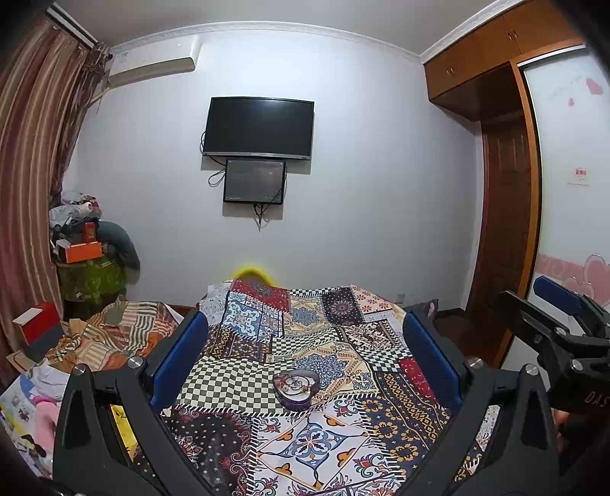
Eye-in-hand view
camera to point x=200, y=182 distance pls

148 cm

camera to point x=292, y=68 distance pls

142 cm

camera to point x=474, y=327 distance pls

175 cm

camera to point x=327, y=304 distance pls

99 cm

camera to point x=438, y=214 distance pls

182 cm

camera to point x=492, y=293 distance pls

160 cm

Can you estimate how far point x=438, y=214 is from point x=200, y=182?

194 cm

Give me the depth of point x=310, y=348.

60 cm

